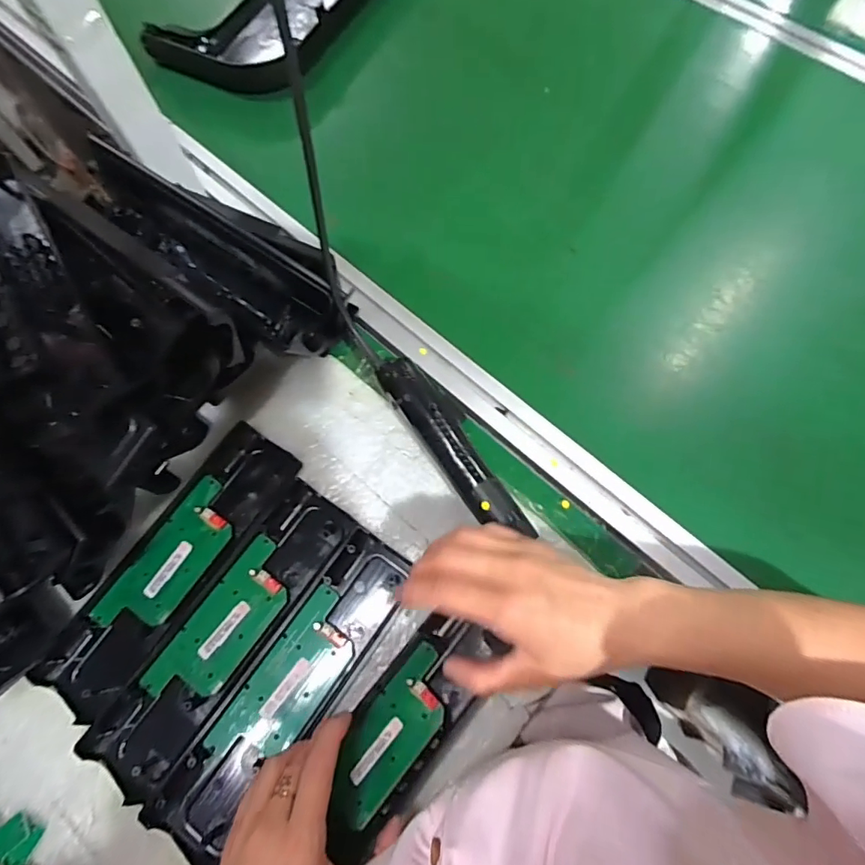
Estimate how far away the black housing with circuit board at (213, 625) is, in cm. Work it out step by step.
Opposite edges: (323, 500), (114, 778)
True span ~ 27.4 cm
Apparent span = sqrt((323 - 114)**2 + (778 - 500)**2) = 348 px
Focal length ~ 510 px
Distance = focal length * true span / apparent span = 510 * 27.4 / 348 = 40.2 cm
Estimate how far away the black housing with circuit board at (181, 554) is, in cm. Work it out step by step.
Opposite edges: (269, 442), (64, 698)
True span ~ 27.0 cm
Apparent span = sqrt((269 - 64)**2 + (698 - 442)**2) = 328 px
Distance = focal length * true span / apparent span = 510 * 27.0 / 328 = 42.0 cm
